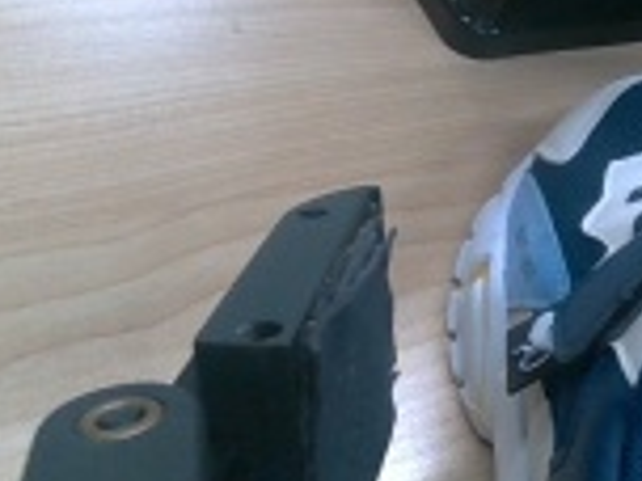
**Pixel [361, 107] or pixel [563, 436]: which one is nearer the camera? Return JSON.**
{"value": "pixel [563, 436]"}

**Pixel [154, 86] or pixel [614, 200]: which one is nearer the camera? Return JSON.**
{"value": "pixel [614, 200]"}

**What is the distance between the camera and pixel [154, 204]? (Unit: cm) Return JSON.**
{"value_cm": 26.3}

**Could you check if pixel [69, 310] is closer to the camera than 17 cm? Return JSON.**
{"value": false}

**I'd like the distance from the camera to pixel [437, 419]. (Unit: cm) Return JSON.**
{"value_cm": 23.6}

